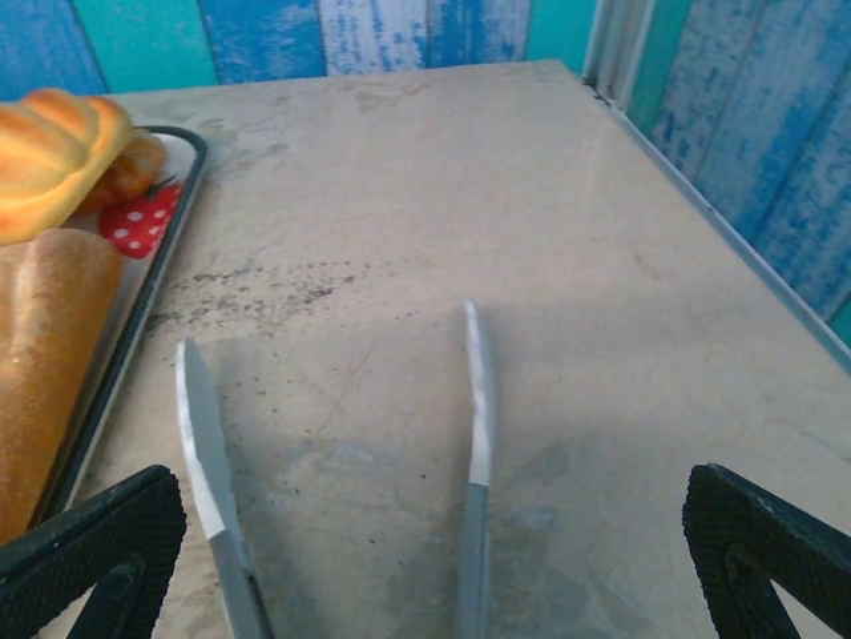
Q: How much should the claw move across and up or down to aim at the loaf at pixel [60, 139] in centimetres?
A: Left by 17.8 cm, then up by 3.4 cm
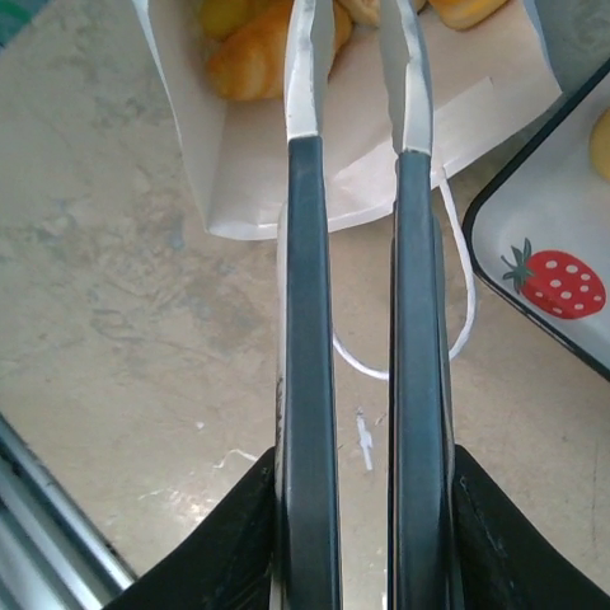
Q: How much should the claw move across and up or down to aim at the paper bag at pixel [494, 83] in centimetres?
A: Right by 6.5 cm, then up by 5.5 cm
